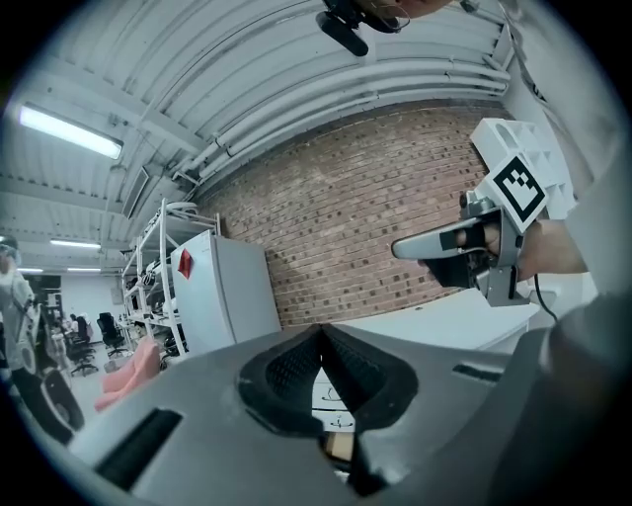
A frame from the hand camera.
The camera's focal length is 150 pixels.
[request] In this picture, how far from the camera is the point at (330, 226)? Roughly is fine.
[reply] Approximately 1.1 meters.
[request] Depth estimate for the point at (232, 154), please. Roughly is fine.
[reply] Looks like 1.2 meters.
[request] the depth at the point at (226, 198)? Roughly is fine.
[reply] Roughly 1.5 meters.
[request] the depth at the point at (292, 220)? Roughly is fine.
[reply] That's 1.2 meters.
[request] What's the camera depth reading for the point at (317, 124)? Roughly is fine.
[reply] Somewhere near 1.2 meters.
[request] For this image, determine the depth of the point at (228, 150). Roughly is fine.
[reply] It's about 1.2 meters away.
